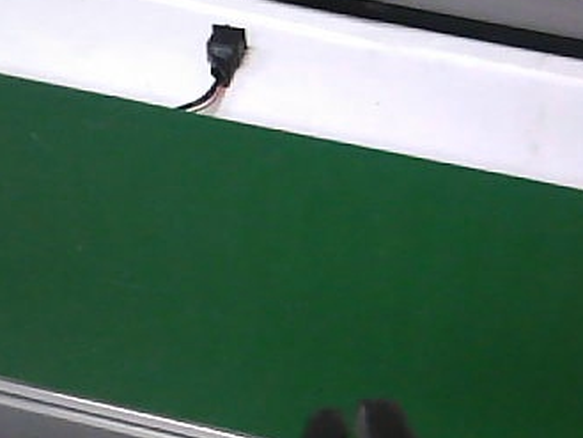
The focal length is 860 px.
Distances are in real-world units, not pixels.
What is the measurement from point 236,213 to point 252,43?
0.196 metres

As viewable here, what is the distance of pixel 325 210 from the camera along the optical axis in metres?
0.360

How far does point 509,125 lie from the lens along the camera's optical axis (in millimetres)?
484

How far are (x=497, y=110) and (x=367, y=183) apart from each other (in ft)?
0.514

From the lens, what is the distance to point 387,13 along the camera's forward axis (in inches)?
21.27

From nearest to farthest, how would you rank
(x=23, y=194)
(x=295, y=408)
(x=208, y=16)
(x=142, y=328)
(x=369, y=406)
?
(x=369, y=406) → (x=295, y=408) → (x=142, y=328) → (x=23, y=194) → (x=208, y=16)

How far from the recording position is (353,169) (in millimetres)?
373

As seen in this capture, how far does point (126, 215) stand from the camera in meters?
0.362

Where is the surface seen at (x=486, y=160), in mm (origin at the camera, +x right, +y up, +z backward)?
(106, 32, -467)

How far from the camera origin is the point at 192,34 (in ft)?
1.743

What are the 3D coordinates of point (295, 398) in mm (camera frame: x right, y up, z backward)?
(1, -64, -308)

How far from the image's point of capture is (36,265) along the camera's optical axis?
34.9 cm

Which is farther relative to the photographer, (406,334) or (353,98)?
(353,98)

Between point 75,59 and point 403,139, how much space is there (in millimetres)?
198

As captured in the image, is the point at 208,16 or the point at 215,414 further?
the point at 208,16

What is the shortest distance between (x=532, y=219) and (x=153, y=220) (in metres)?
0.156

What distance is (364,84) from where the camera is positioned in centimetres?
50.5

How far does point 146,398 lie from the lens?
31.1cm

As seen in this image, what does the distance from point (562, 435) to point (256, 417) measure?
0.107 meters

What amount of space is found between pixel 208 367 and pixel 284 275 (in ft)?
0.159

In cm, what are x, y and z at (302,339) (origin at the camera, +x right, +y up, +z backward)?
(0.4, -4.5, -32.3)

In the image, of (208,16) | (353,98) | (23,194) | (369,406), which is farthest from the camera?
(208,16)

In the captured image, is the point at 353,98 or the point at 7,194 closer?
the point at 7,194
